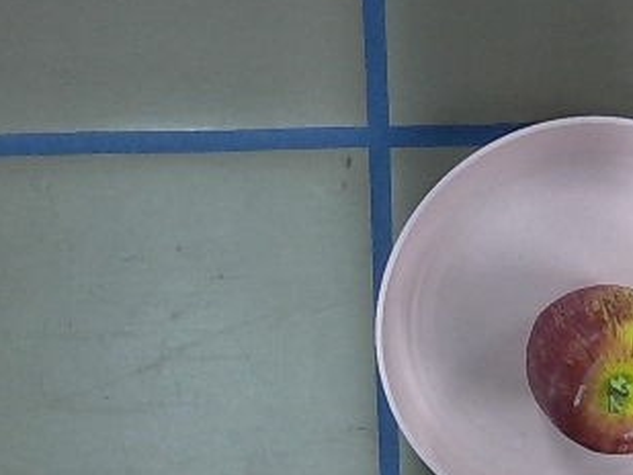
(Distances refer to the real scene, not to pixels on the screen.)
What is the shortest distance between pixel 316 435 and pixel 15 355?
151mm

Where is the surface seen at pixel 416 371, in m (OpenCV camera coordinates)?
(0.049, 0.066, 0.462)

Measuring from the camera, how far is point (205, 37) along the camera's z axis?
0.455 meters

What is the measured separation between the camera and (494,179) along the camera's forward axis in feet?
1.443

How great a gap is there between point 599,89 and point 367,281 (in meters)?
0.145

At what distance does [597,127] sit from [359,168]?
0.373ft

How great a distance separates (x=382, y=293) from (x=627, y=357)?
0.382ft

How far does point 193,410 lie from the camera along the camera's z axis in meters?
0.483

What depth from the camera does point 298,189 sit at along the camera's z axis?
46.1cm

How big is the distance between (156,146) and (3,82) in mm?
74

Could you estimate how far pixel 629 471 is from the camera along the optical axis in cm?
45.5

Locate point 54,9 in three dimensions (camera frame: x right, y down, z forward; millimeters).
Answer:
(-117, -104, 460)

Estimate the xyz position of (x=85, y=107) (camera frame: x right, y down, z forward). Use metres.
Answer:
(-0.106, -0.060, 0.466)

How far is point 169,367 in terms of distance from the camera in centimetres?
48.1

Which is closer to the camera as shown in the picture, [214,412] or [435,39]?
[435,39]

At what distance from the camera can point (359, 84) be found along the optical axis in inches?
17.76

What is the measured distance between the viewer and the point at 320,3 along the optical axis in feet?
1.467

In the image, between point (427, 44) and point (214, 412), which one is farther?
point (214, 412)

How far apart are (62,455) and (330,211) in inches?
7.18

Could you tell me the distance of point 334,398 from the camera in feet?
1.559
